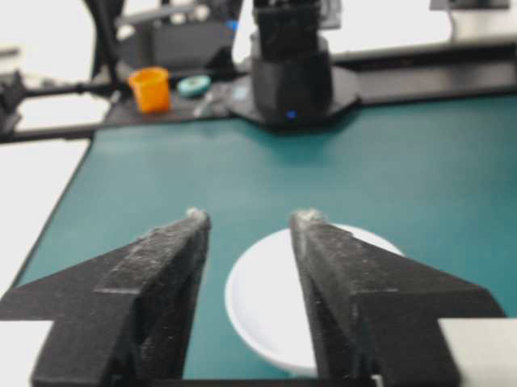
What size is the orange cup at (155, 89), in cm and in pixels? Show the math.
True size ≈ 6.1 cm
Opposite edges: (132, 91), (170, 89)
Apparent size = √((170 − 132)² + (91 − 89)²) = 38 px
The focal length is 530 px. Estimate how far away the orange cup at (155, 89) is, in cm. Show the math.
Depth = focal length × true size ÷ apparent size = 530 × 6.1 ÷ 38 = 85.1 cm
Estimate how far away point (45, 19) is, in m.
2.68
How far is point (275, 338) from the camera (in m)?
0.45
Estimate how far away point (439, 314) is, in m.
0.09
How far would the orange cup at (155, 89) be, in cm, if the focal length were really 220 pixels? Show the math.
Depth = focal length × true size ÷ apparent size = 220 × 6.1 ÷ 38 = 35.3 cm
